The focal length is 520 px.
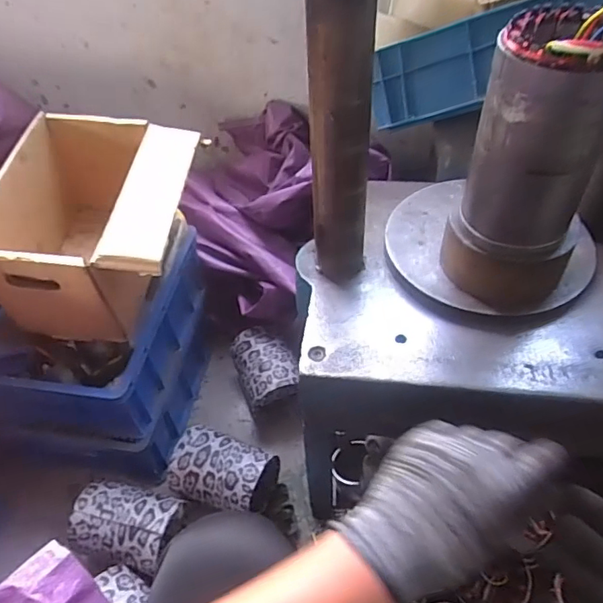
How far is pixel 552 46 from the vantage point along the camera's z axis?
441 millimetres

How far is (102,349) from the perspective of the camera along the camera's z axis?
3.169 feet

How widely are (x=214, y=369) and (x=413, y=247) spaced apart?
0.62m

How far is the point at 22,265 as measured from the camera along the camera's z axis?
2.355 ft

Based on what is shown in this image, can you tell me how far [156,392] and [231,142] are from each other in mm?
662

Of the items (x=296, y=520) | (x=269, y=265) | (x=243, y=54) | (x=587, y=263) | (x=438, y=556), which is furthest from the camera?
(x=243, y=54)

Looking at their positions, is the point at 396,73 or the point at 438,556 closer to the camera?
the point at 438,556

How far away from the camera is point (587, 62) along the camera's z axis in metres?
0.44

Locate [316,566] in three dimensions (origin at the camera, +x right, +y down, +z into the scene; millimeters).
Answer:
(10, 176, 337)

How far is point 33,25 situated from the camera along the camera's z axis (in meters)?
1.14

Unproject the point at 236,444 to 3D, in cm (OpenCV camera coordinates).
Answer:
(-11.4, 24.9, 89.5)

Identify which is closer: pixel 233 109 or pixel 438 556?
pixel 438 556

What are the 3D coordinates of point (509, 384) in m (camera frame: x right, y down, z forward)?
(0.231, 0.092, 0.575)

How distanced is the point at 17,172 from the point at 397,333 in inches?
25.70

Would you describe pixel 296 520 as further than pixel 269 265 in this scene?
No

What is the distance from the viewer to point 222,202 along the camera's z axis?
1.11 meters

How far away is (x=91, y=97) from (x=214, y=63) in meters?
0.32

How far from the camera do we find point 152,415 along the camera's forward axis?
0.90 m

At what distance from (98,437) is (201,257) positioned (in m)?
0.41

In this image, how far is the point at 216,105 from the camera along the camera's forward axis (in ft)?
3.96

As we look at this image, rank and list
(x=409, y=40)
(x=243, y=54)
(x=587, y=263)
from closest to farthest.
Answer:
(x=587, y=263)
(x=409, y=40)
(x=243, y=54)

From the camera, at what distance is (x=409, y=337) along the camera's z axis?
24.59 inches

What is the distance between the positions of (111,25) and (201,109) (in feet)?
0.78
